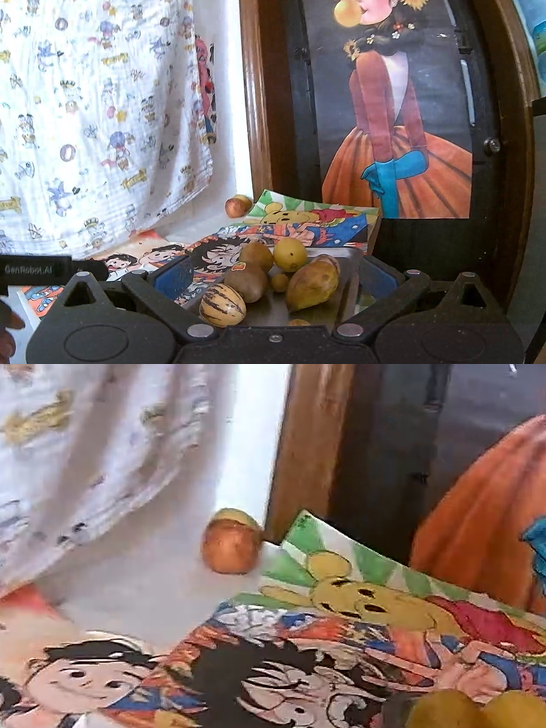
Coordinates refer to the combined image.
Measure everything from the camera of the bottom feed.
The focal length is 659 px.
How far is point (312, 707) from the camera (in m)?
0.456
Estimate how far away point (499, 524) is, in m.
0.936
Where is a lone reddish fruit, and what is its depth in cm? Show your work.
Position in the image: (232, 545)
Opposite edges: (202, 535), (260, 549)
Span in the image = sqrt((260 - 202)**2 + (549 - 535)**2) = 60 px
Physical span ~ 6.6 cm
Depth = focal length * physical span / span in the image = 659 * 6.6 / 60 = 72.5 cm
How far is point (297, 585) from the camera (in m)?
0.725
